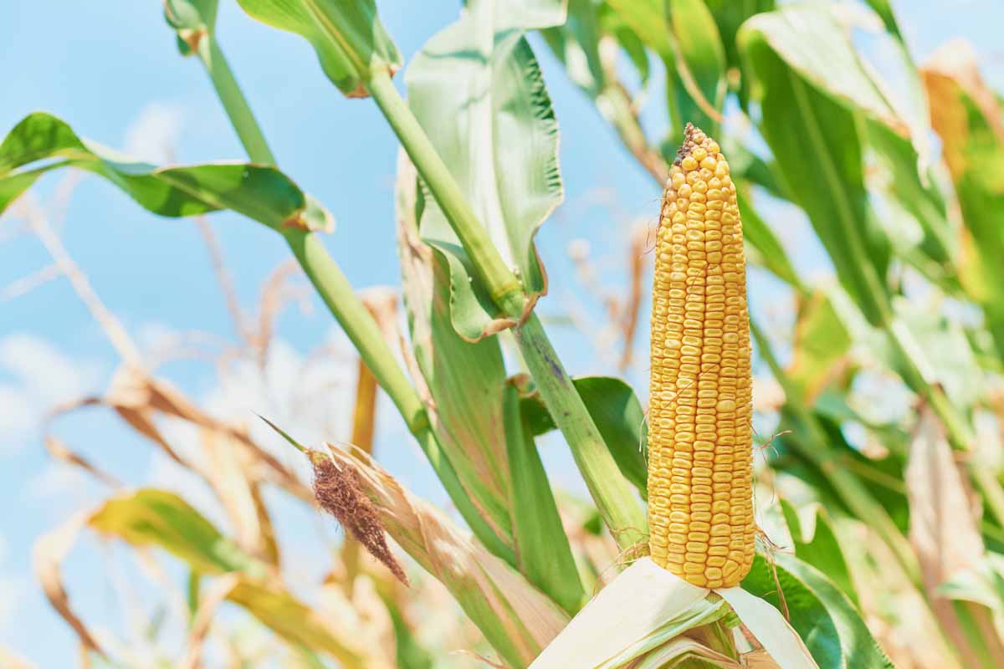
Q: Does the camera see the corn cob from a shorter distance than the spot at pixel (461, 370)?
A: yes
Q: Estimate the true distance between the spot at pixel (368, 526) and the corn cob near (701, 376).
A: 184 mm or so.
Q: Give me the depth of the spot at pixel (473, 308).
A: 633 mm from the camera.
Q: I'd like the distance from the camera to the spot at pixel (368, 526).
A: Around 634 mm.
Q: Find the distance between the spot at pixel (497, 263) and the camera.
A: 627 mm from the camera.
